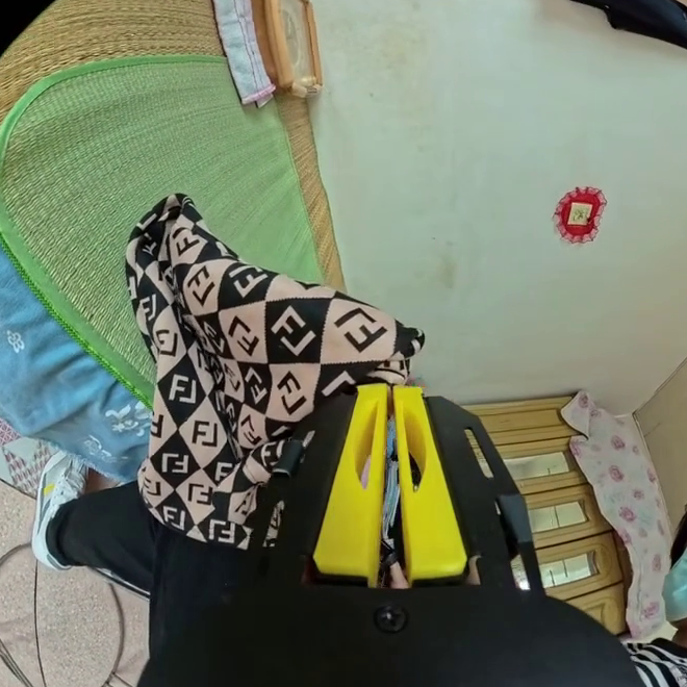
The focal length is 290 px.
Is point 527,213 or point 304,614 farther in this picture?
point 527,213

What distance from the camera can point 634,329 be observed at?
4.151ft

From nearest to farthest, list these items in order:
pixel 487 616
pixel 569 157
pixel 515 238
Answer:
1. pixel 487 616
2. pixel 569 157
3. pixel 515 238

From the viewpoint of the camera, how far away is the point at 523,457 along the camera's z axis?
1656 mm

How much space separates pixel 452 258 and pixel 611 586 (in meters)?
2.211

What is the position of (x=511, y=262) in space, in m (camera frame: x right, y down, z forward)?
(0.769, -0.410, 1.216)

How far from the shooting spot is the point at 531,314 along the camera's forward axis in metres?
1.400

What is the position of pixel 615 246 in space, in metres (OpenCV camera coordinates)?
(1.272, -0.552, 0.990)

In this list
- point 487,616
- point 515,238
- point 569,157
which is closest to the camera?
point 487,616

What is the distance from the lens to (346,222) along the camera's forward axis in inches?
48.55

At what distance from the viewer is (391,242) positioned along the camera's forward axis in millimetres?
1274

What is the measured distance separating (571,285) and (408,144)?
3.481 ft

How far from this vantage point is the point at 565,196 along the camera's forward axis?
0.930 m

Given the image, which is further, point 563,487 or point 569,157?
point 563,487

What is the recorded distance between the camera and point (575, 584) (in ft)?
3.174

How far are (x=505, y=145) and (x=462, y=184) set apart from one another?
0.774 ft

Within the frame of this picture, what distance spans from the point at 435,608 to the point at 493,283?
1.508 meters

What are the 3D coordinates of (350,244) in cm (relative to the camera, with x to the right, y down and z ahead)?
(2.2, -45.2, 131.0)

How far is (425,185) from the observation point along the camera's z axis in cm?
106.2

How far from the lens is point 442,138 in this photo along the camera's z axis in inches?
36.00

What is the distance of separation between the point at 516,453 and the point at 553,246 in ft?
4.577

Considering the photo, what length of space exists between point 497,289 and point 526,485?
4.254 feet

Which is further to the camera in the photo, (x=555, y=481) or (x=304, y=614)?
(x=555, y=481)
